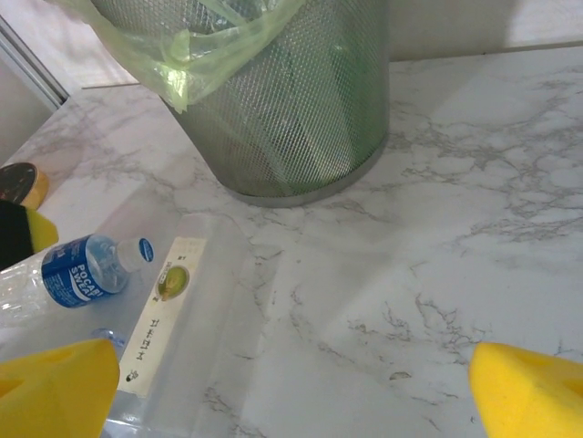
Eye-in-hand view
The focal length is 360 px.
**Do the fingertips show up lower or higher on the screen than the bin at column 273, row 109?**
lower

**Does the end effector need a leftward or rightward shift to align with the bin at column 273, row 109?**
left

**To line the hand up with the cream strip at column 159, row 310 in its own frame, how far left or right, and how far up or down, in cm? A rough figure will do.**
10 left, 10 down

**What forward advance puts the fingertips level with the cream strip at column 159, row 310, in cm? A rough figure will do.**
14

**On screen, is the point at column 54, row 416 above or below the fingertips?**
below

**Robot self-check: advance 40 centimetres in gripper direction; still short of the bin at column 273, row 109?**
no

